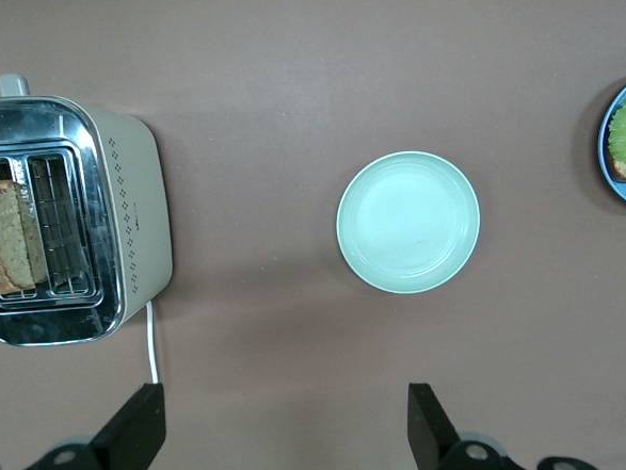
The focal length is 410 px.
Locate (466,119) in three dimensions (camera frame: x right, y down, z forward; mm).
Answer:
(213, -160, 570)

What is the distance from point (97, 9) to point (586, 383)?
2.927 ft

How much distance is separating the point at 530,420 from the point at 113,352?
65.8cm

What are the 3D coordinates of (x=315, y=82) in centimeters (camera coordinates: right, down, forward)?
(0.3, -20.6, 55.8)

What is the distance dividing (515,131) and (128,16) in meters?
0.546

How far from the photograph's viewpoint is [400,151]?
0.557 metres

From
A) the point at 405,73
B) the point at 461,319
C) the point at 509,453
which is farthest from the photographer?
the point at 509,453

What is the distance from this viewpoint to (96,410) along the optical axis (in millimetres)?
632

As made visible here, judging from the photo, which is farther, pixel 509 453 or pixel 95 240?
pixel 509 453

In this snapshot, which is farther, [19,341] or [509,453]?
[509,453]

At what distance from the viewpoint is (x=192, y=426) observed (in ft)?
2.105

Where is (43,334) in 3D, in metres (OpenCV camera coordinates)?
(-0.278, 0.102, 0.422)

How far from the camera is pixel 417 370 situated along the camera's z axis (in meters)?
0.632

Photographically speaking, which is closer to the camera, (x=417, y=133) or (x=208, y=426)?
(x=417, y=133)

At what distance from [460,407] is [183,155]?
1.854 ft

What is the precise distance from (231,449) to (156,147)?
1.555ft

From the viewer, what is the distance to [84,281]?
0.419 m

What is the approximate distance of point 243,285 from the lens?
605mm

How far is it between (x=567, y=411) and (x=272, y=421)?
468 millimetres

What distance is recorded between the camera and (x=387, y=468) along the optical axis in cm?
66.1

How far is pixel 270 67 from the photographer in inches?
21.81

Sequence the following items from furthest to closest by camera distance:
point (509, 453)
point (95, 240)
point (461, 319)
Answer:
point (509, 453) > point (461, 319) > point (95, 240)

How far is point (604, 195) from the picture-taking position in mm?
592
